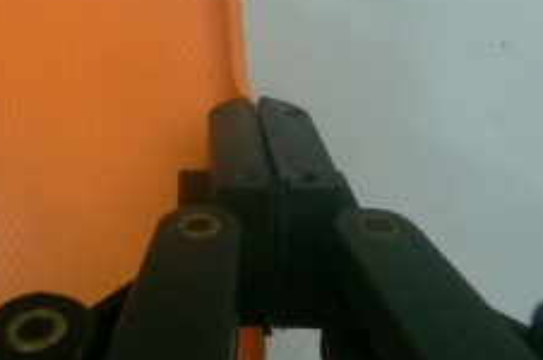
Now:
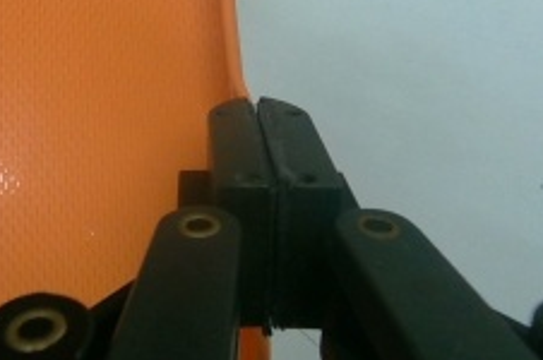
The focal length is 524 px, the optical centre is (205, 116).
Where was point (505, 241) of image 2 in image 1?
[450, 112]
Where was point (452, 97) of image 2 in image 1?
out of view
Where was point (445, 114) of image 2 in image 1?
out of view
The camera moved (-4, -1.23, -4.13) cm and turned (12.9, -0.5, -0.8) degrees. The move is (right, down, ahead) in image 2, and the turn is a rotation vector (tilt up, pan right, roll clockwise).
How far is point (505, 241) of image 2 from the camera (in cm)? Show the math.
In image 1: (450, 112)
Lens distortion: small
Corrected for the turn = (450, 112) rotated by (-12.9, 0.5, 0.8) degrees = (461, 236)
Disparity in x = 461 - 505 = -44 px
Pixels from centre = 461 - 205 = 256 px
Depth = (focal length × move right - pixels from centre × move ahead) / disparity = (524 × (-4) - 256 × (-4.13)) / (-44) = (-2096 - (-1057.28)) / (-44) = -1038.72 / (-44) = 23.6 cm
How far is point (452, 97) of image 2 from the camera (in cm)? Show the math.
In image 1: out of view, so can't triangulate
Depth ≈ 27.1 cm
